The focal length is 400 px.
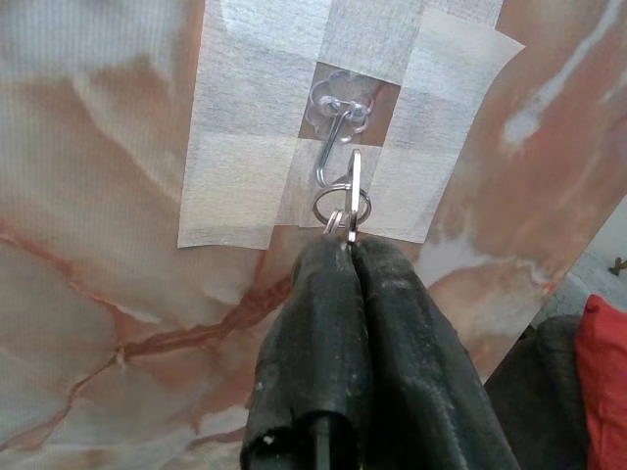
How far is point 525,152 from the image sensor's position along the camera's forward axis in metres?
0.188

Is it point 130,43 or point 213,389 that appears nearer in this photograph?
point 130,43

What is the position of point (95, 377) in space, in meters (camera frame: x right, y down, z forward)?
(-0.098, 0.067, 0.178)

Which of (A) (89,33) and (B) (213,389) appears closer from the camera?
(A) (89,33)

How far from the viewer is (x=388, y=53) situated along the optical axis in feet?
0.446

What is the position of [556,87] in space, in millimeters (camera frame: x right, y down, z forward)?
(108, -63, 172)

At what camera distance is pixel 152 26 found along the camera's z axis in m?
0.110

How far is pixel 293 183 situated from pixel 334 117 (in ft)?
0.096

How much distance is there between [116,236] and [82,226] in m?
0.011

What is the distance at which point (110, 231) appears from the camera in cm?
14.0

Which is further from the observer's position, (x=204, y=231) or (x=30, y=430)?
(x=30, y=430)

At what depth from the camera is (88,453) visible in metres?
0.205

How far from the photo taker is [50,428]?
187 millimetres

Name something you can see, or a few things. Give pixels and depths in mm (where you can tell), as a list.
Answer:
- hook (333, 131): 145 mm
- key ring (341, 207)

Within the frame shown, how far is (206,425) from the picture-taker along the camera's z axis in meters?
0.225

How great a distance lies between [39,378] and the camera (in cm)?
16.8

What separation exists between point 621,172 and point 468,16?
0.150 m

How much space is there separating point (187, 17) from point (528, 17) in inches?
4.89
